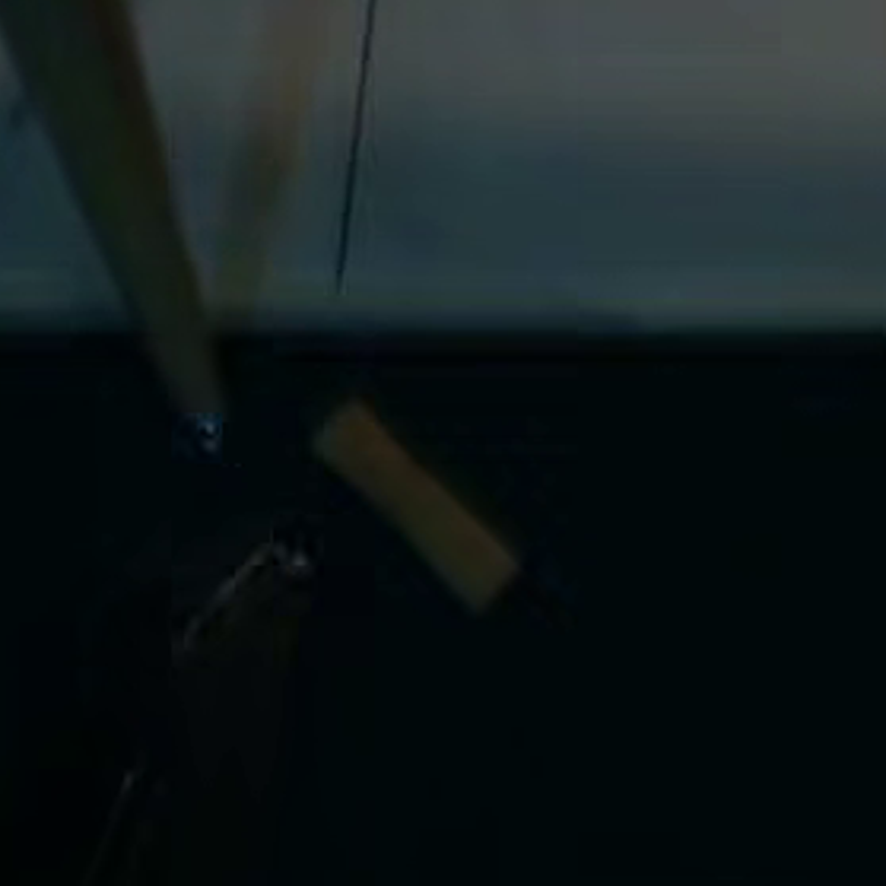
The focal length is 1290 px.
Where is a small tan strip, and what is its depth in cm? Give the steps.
Position in the image: (411, 500)
Endpoints: (328, 419), (503, 594)
Span in pixels = sqrt((503 - 328)^2 + (594 - 419)^2) = 247 px
Physical span: about 15.3 cm
Depth = focal length * physical span / span in pixels = 1290 * 15.3 / 247 = 79.9 cm
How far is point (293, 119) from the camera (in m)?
0.857
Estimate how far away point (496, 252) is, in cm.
81.3
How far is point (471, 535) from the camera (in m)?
0.748
